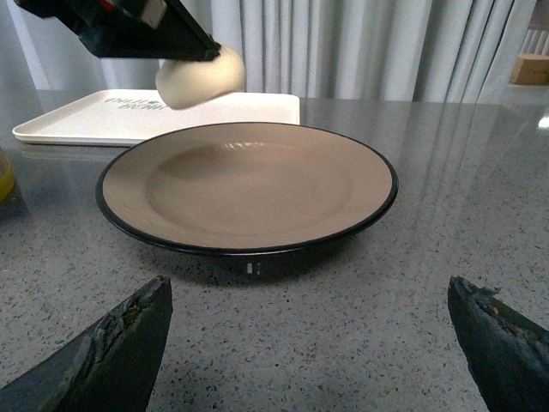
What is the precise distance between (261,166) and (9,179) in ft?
0.824

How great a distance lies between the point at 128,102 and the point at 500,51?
696 millimetres

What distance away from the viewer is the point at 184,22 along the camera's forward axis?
0.220 meters

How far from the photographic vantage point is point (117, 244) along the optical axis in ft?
0.852

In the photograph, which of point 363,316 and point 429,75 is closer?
point 363,316

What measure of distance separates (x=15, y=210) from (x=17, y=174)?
0.294 ft

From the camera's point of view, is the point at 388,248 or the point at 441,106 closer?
the point at 388,248

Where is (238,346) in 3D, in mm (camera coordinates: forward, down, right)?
(183, 73, -19)

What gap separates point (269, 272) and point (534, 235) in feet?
0.740

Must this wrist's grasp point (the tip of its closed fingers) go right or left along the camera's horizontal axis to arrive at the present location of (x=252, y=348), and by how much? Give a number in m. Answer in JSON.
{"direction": "left", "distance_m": 0.020}

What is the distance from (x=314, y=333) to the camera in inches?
7.54

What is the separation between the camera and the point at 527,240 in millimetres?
274

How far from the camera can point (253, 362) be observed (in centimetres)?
17.5

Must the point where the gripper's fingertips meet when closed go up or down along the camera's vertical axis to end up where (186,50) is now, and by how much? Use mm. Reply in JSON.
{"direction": "up", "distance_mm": 131}

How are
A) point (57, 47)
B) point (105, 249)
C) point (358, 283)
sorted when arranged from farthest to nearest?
1. point (57, 47)
2. point (105, 249)
3. point (358, 283)

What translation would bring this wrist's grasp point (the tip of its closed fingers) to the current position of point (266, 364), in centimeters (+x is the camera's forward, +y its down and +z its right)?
(7.4, 5.6, -1.2)

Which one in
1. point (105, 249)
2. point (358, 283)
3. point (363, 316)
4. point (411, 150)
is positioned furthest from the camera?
point (411, 150)

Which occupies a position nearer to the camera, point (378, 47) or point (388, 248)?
point (388, 248)

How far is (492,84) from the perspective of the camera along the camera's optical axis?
25.89 inches

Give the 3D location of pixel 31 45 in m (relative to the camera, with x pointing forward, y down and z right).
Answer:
(0.670, -0.325, -0.482)

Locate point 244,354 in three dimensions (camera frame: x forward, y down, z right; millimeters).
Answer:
(179, 76, -16)

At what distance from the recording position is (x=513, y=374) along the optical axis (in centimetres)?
7.5

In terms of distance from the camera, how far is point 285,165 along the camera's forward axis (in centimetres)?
33.2

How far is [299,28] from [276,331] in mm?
596

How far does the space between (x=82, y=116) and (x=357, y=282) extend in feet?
1.743

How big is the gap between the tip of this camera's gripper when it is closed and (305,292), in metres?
0.123

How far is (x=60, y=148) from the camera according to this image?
0.436 meters
